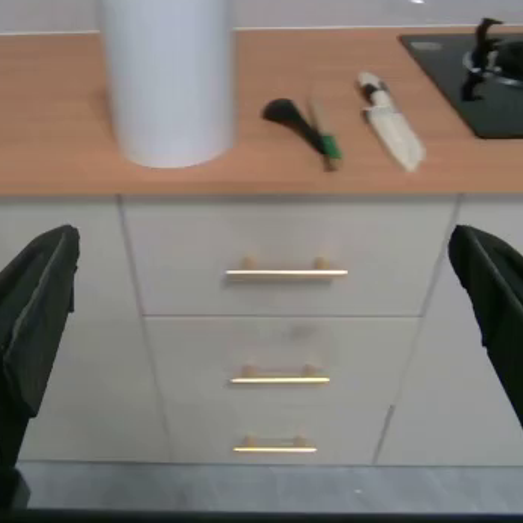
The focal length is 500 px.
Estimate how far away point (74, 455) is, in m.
0.994
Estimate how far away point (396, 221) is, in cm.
57.8
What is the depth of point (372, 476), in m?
1.022
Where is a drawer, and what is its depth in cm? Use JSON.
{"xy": [378, 236], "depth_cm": 59.5}
